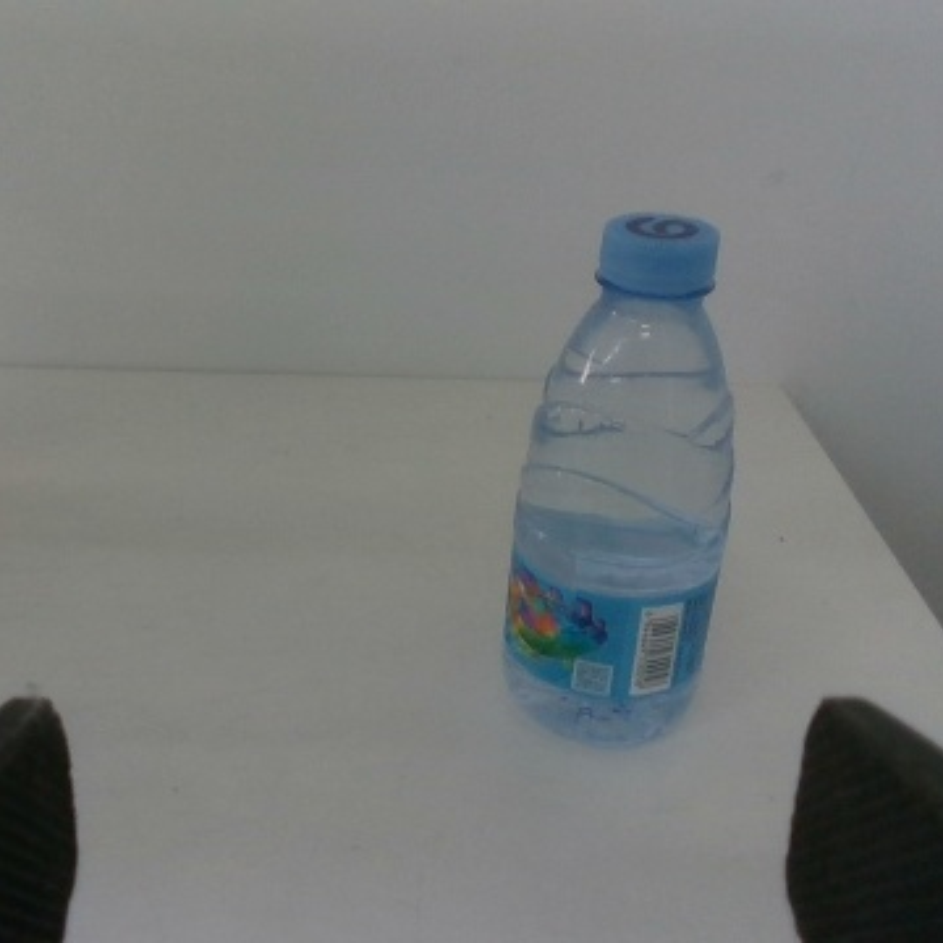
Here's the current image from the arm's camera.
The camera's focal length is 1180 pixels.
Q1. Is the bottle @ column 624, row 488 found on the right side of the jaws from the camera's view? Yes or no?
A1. yes

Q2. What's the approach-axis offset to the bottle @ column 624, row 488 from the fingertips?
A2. Approximately 0.217 m.

